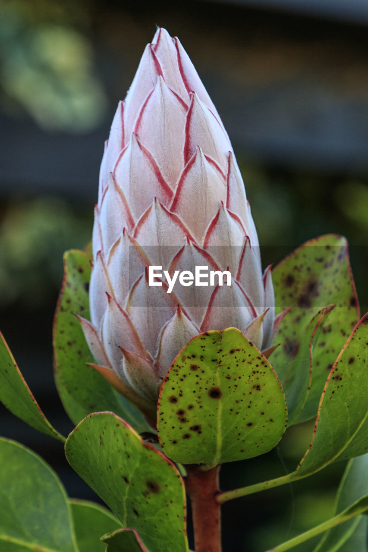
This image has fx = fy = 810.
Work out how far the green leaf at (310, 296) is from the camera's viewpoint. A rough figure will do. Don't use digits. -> three hundred five millimetres
